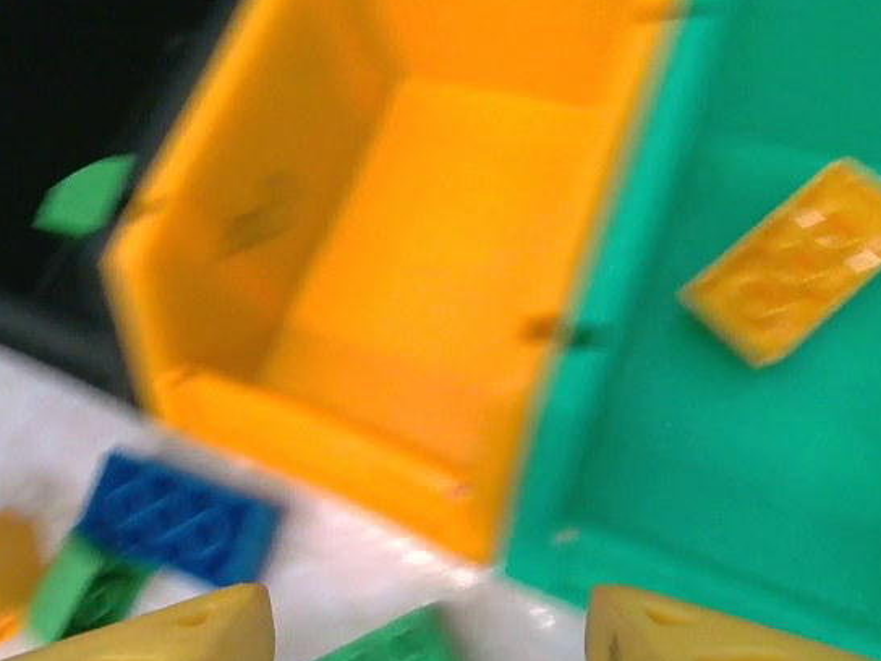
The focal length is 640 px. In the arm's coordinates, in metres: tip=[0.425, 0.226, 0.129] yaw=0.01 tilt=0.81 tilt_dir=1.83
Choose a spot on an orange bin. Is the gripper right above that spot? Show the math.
Orange bin: at (426, 258)
Going straight down, the gripper lands at: (518, 602)
Offset right in the picture ≈ -0.028 m
Offset up in the picture ≈ 0.121 m
Picture right, in the arm's axes = (cos(yaw), sin(yaw)) = (cos(0.01), sin(0.01)) = (1.000, 0.010)
Picture up, in the arm's axes = (-sin(yaw), cos(yaw)) = (-0.010, 1.000)
Move = offset right × picture right + offset up × picture up = -0.028 × (1.000, 0.010) + 0.121 × (-0.010, 1.000) = (-0.029, 0.121) m
Target = tip + move = (0.425, 0.226) + (-0.029, 0.121) = (0.396, 0.347) m
Length of the move = √((-0.029)² + 0.121²) = 0.124 m
Lined up (within 0.02 m)? 0.124 ≥ 0.02, so no
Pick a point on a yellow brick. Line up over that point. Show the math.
Yellow brick: at (808, 261)
Going straight down, the gripper lands at: (518, 602)
Offset right in the picture ≈ 0.093 m
Offset up in the picture ≈ 0.094 m
Picture right, in the arm's axes = (cos(yaw), sin(yaw)) = (cos(0.01), sin(0.01)) = (1.000, 0.010)
Picture up, in the arm's axes = (-sin(yaw), cos(yaw)) = (-0.010, 1.000)
Move = offset right × picture right + offset up × picture up = 0.093 × (1.000, 0.010) + 0.094 × (-0.010, 1.000) = (0.092, 0.095) m
Target = tip + move = (0.425, 0.226) + (0.092, 0.095) = (0.517, 0.321) m
Length of the move = √(0.092² + 0.095²) = 0.132 m
Lined up before moving (within 0.02 m)? 0.132 ≥ 0.02, so no
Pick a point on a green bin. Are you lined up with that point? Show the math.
Green bin: at (684, 467)
Going straight down, the gripper lands at: (518, 602)
Offset right in the picture ≈ 0.053 m
Offset up in the picture ≈ 0.039 m
Picture right, in the arm's axes = (cos(yaw), sin(yaw)) = (cos(0.01), sin(0.01)) = (1.000, 0.010)
Picture up, in the arm's axes = (-sin(yaw), cos(yaw)) = (-0.010, 1.000)
Move = offset right × picture right + offset up × picture up = 0.053 × (1.000, 0.010) + 0.039 × (-0.010, 1.000) = (0.053, 0.040) m
Target = tip + move = (0.425, 0.226) + (0.053, 0.040) = (0.478, 0.266) m
Length of the move = √(0.053² + 0.040²) = 0.066 m
Lined up (within 0.02 m)? 0.066 ≥ 0.02, so no
